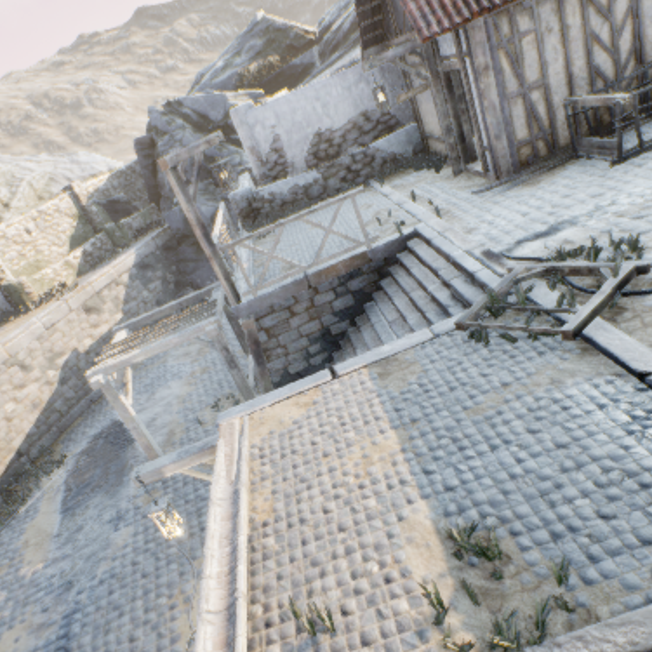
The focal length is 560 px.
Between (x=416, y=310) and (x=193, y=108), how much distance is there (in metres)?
21.0

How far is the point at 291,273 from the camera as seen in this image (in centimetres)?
1154

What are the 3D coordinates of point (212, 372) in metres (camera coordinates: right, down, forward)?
(-3.67, 1.62, 17.99)

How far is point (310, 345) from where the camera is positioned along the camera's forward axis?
12.2 meters

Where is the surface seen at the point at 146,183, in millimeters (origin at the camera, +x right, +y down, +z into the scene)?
(-8968, -6848, 29243)

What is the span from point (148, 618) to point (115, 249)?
19941mm

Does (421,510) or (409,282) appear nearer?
(421,510)

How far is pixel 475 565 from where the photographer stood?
3826 millimetres

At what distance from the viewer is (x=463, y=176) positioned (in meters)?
13.8

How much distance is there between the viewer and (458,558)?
3.90m

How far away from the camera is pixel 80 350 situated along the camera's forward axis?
786 inches

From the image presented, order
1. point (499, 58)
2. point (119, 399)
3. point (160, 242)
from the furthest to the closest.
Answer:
point (160, 242), point (119, 399), point (499, 58)

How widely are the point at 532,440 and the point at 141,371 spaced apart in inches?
720

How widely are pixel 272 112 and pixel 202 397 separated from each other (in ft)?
28.2

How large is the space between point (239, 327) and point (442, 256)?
6.82 metres

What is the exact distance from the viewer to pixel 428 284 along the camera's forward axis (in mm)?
9748

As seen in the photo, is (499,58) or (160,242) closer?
(499,58)

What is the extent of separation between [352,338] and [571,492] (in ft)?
25.5

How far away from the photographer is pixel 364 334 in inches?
440

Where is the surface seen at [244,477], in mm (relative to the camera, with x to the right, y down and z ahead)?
(-881, 1647, 5791)

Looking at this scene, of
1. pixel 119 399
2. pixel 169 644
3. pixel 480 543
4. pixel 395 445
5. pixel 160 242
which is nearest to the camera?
pixel 480 543

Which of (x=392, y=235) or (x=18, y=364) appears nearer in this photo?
(x=392, y=235)

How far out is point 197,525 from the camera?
10.9m
